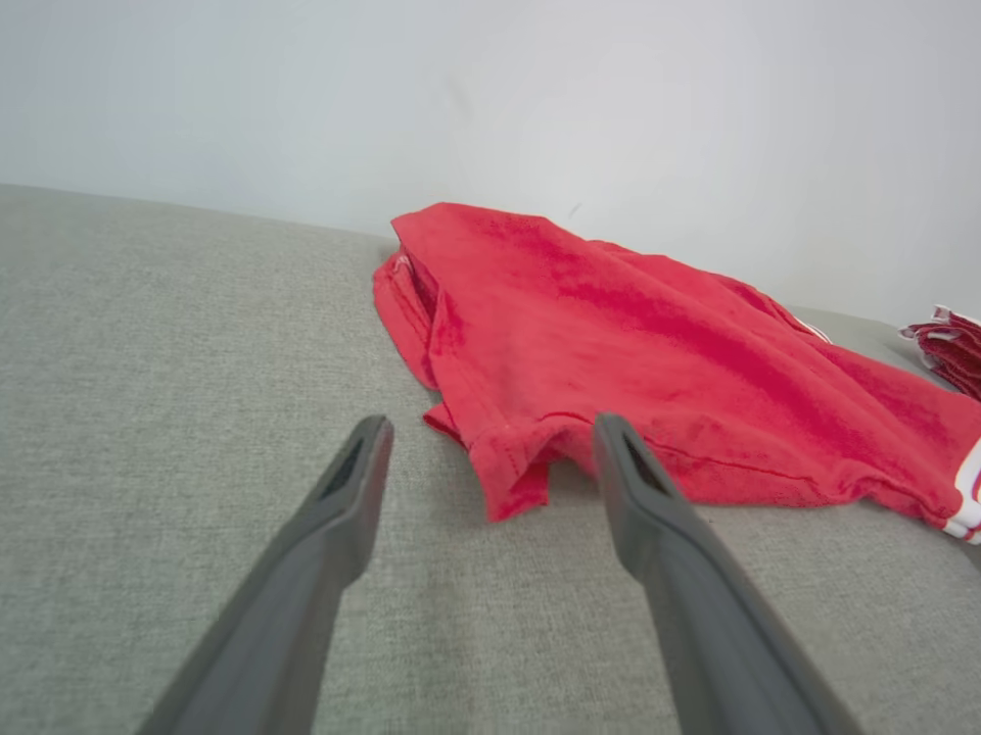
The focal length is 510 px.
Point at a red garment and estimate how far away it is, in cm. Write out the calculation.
Location: (555, 328)
Opposite edges: (386, 326), (958, 511)
Apparent size = √((958 - 386)² + (511 - 326)²) = 601 px
Physical size ≈ 29.1 cm
Distance = focal length × physical size / apparent size = 510 × 29.1 / 601 = 24.7 cm
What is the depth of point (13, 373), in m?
0.176
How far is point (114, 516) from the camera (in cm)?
14.5
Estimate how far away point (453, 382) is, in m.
0.211
